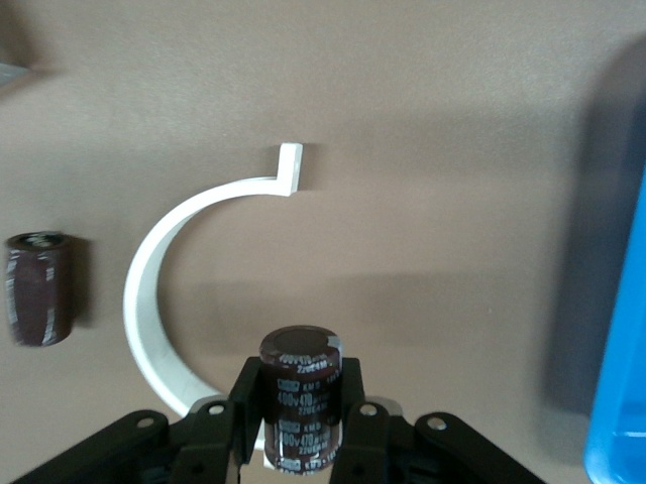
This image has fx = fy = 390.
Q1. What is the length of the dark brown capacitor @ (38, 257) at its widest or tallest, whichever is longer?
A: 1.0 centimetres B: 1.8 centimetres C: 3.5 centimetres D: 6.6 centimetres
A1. D

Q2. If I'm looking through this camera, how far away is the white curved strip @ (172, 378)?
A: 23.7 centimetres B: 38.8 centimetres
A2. A

